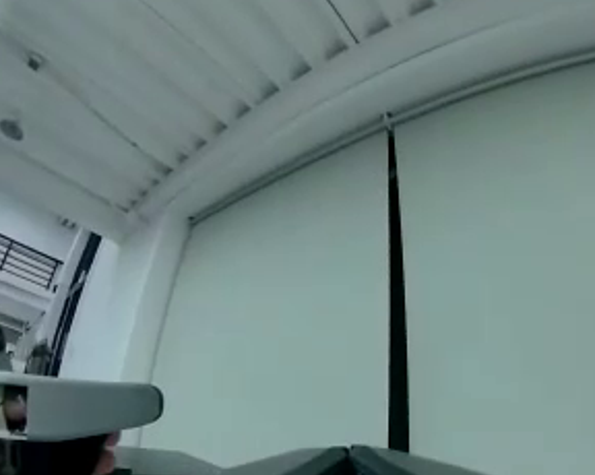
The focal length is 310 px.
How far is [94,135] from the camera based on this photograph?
2.325 meters

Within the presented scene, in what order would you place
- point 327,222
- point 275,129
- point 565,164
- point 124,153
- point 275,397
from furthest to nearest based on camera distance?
point 124,153 → point 275,129 → point 327,222 → point 275,397 → point 565,164

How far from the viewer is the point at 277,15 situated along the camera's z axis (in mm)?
1478

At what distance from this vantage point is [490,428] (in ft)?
2.183

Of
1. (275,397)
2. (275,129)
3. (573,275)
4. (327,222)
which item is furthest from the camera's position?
(275,129)

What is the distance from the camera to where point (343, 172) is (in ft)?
5.239

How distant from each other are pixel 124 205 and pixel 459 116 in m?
3.139

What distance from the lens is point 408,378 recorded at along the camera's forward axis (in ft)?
3.010

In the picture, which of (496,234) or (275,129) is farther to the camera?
(275,129)

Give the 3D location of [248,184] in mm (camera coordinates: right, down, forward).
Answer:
(-335, -364, 2185)

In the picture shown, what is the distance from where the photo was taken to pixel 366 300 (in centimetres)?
112.8

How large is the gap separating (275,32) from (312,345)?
1.583m

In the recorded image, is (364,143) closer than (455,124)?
No

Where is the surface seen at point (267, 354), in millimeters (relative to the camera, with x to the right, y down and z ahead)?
(-145, 519, 1343)

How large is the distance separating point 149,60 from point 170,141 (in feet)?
2.212

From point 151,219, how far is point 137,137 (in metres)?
0.760

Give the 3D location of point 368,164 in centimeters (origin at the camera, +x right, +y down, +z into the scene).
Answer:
(34.0, -36.5, 150.4)

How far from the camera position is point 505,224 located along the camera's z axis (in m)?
0.920

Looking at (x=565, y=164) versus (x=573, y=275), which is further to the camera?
(x=565, y=164)

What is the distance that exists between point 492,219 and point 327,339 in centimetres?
76.0

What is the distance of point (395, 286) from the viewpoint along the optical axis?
3.590 feet

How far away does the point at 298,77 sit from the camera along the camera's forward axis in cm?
179.9

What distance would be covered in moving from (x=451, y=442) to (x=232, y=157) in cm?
193.8
